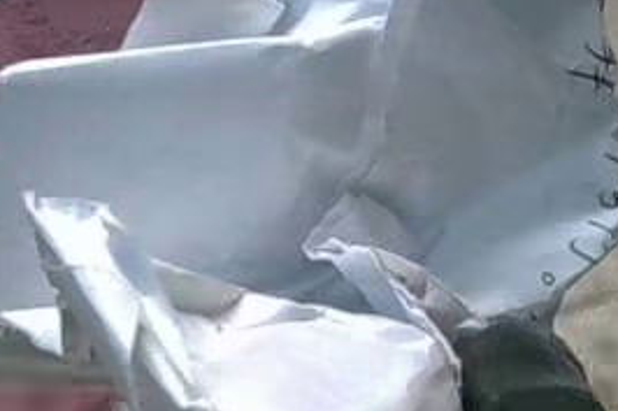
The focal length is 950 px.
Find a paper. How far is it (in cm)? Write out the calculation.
Pixel: (242, 217)
Edges: (9, 69), (577, 275)
Apparent size = √((577 - 9)² + (275 - 69)²) = 604 px
Actual size ≈ 6.2 cm
Depth = focal length × actual size / apparent size = 950 × 6.2 / 604 = 9.8 cm
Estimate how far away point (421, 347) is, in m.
0.078
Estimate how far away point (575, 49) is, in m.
0.101
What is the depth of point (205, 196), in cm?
10.2
